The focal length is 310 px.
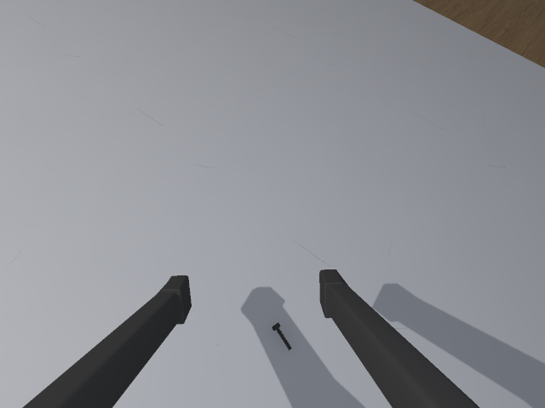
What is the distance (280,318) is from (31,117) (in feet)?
0.868

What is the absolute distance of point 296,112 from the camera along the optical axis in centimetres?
29.2

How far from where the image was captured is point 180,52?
1.044ft

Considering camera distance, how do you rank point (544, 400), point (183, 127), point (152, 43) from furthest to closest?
point (152, 43) > point (183, 127) > point (544, 400)

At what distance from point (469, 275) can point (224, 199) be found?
0.193 m

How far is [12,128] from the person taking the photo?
0.256m

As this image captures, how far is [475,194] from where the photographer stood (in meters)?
0.265

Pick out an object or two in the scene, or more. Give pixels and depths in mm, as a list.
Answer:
- bolt [281,335]: 195 mm

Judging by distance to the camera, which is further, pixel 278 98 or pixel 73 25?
pixel 73 25

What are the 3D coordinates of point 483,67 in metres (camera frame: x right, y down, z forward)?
(0.238, -0.155, 0.350)

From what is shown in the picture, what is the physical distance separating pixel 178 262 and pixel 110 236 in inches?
2.08

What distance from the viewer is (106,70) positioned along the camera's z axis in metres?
0.296

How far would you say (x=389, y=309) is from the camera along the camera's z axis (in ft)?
0.695

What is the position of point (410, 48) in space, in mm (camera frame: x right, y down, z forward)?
(159, -178, 355)

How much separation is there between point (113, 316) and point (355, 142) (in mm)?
233

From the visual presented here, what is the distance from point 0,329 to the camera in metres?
0.186

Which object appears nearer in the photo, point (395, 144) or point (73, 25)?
point (395, 144)

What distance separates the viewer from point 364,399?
0.608 feet
